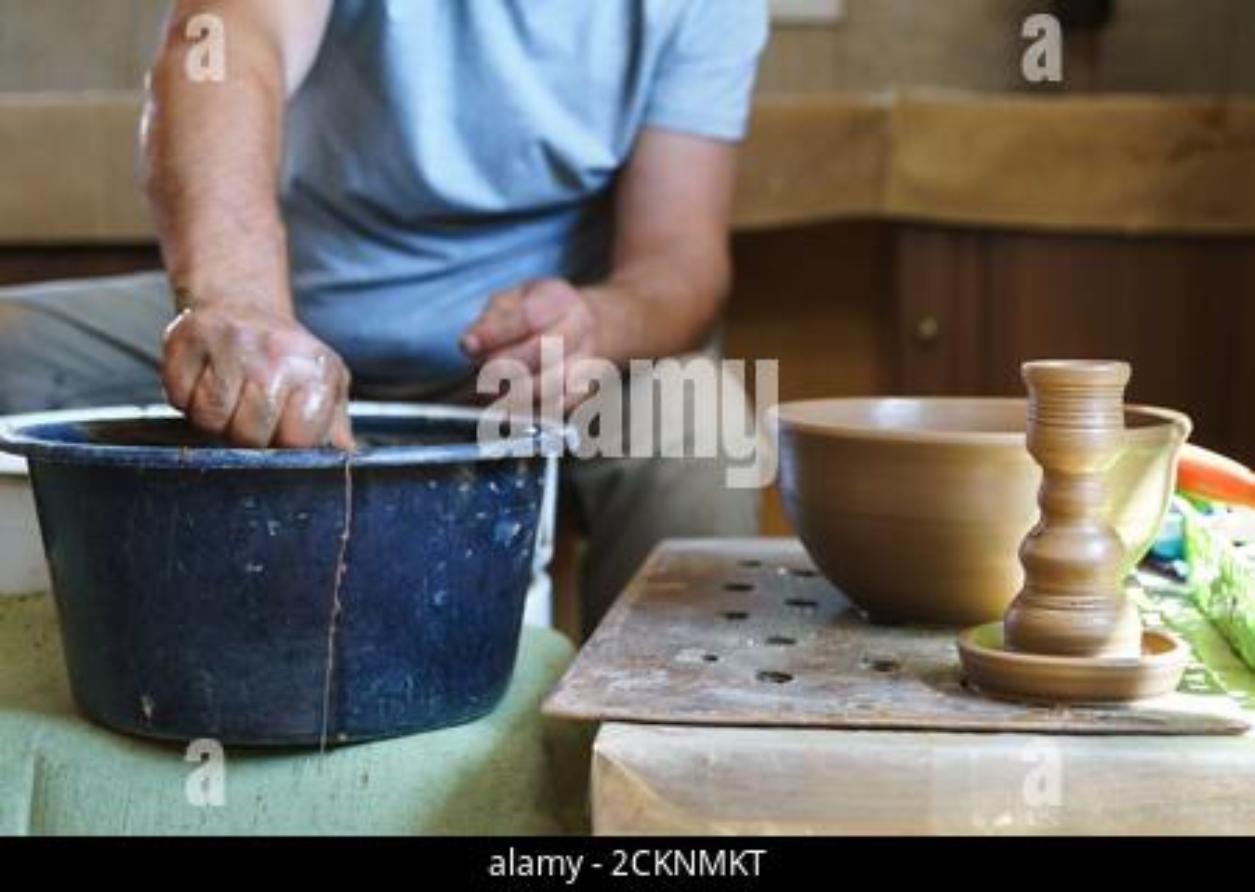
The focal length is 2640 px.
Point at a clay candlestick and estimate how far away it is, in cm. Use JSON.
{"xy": [1075, 517], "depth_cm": 154.4}
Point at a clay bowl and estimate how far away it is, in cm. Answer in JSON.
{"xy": [944, 500], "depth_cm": 167.7}
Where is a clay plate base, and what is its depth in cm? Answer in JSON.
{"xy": [1069, 670], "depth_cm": 152.7}
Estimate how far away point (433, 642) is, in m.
1.600
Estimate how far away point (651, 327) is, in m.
2.383
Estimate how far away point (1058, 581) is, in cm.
154.4
